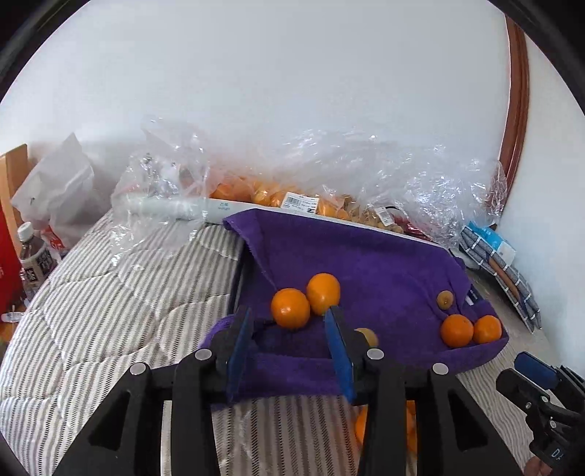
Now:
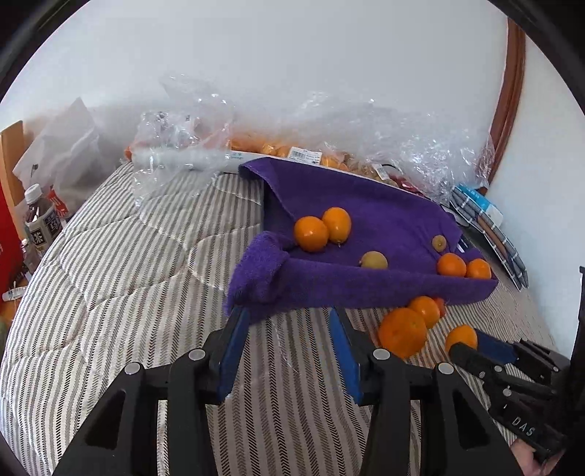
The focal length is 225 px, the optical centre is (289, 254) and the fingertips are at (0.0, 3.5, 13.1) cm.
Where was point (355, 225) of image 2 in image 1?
[346, 288]
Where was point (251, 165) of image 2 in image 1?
[233, 221]
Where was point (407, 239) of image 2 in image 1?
[409, 297]
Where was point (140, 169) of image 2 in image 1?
[119, 223]
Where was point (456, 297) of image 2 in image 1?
[458, 367]
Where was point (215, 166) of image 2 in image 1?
[200, 217]
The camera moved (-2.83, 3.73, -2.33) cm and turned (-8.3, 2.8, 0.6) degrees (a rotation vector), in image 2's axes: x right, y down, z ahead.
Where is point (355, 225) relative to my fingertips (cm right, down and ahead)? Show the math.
In image 1: (346, 288)
Lens distortion: too large to triangulate
Depth by eye: about 27.1 cm
Right of the camera: about 8.2 cm
Down from the camera: about -3.6 cm
Offset = (right, down, depth) - fingertips = (8.2, -3.6, 27.1) - (0.0, 3.5, 13.1) = (8.2, -7.1, 14.0) cm
Is that point where the fingertips would close? no
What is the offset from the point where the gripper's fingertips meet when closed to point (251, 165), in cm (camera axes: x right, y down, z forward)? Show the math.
In image 1: (233, 221)
Lens distortion: small
Corrected for the turn = (233, 221) rotated by (8.3, -2.8, -0.6) degrees = (219, 187)
Parallax in x = 219 - 251 = -32 px
Pixels from centre = 219 - 289 = -70 px
Depth = (focal length * move right - pixels from centre * move ahead) / parallax = (225 * (-2.83) - (-70) * (-2.33)) / (-32) = (-636.75 - 163.1) / (-32) = -799.85 / (-32) = 25.0 cm
Right of the camera: about -4.5 cm
Down from the camera: about -10.5 cm
Offset = (right, down, depth) - fingertips = (-4.5, -10.5, 25.0) - (0.0, 3.5, 13.1) = (-4.5, -14.0, 11.9) cm
Is that point where the fingertips would close? no
